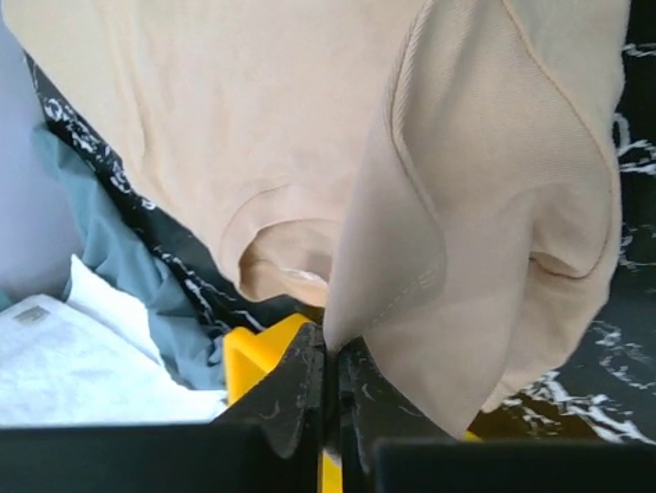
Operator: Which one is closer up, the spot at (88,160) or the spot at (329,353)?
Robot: the spot at (329,353)
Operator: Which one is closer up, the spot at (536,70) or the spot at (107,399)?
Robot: the spot at (536,70)
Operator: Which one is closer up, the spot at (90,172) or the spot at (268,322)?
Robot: the spot at (268,322)
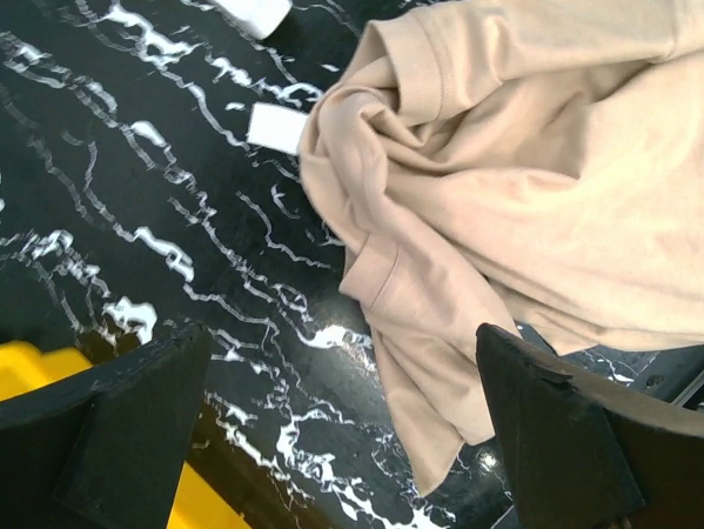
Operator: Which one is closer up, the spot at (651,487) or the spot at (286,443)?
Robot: the spot at (651,487)
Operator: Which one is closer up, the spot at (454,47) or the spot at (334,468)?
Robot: the spot at (454,47)
